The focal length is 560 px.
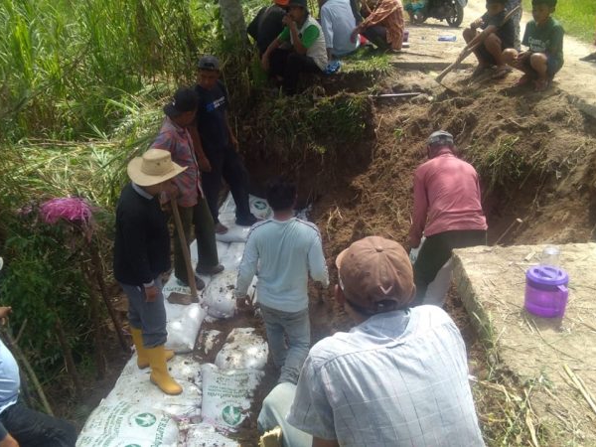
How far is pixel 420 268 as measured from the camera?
387 centimetres

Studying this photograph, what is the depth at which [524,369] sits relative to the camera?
2457 mm

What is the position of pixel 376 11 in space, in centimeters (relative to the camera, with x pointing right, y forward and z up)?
(92, 660, 248)

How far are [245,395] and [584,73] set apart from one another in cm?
485

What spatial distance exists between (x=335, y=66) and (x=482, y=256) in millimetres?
3413

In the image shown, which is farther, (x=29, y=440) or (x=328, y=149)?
(x=328, y=149)

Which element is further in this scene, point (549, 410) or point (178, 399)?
point (178, 399)

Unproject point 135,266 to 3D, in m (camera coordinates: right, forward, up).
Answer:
(-0.89, 3.03, -0.24)

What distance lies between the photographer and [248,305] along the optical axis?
4186 millimetres

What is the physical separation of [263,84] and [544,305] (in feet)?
13.3

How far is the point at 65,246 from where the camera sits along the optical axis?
132 inches

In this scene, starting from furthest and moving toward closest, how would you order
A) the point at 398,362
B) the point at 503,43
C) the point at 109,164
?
the point at 503,43 → the point at 109,164 → the point at 398,362

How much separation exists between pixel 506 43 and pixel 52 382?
504 centimetres

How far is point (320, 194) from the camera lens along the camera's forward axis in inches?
234

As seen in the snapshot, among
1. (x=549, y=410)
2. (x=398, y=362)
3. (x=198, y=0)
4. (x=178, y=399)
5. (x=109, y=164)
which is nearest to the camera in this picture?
(x=398, y=362)

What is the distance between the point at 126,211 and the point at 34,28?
467 centimetres

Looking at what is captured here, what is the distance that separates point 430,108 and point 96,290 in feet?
12.1

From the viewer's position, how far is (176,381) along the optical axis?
3.40 meters

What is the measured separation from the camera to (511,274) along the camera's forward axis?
10.1 feet

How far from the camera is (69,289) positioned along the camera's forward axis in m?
3.70

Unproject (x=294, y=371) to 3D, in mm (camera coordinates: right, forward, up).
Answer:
(-21, 3237, -850)

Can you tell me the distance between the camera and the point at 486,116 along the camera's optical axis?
527 centimetres
